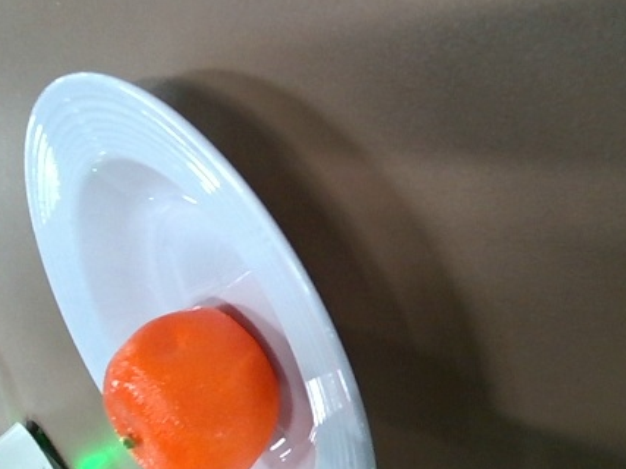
Prompt: what's the gap in depth from the orange at x=192, y=396 to the spot at x=211, y=279
1. 5.4 centimeters 2. 3.7 centimeters
Response: 2

Prompt: Distance of the spot at x=455, y=251 from the lens?
1. 15.2 centimeters 2. 7.5 centimeters
Response: 1

Prompt: How far off is the spot at x=172, y=19 from the orange at x=192, y=396?
1. 6.5 centimeters 2. 13.4 centimeters
Response: 2

Prompt: dist the spot at x=395, y=449 to the spot at x=74, y=183?
1. 16.8 centimeters 2. 8.9 centimeters
Response: 1

Prompt: which is nearer, the spot at x=277, y=163 or the spot at x=351, y=131
1. the spot at x=351, y=131 2. the spot at x=277, y=163
Response: 1

Prompt: What is the direct line distance between the spot at x=277, y=163 and the spot at x=211, y=279?
1. 7.1 centimeters 2. 10.6 centimeters 3. 15.9 centimeters
Response: 1

Prompt: How far from the camera would you say the spot at x=172, y=19 is?
1. 42.9 centimeters 2. 20.7 centimeters 3. 89.1 centimeters
Response: 2

Prompt: Is the spot at x=395, y=449 in front of the spot at x=74, y=183, as seen from the camera?
1. No 2. Yes
Response: 2

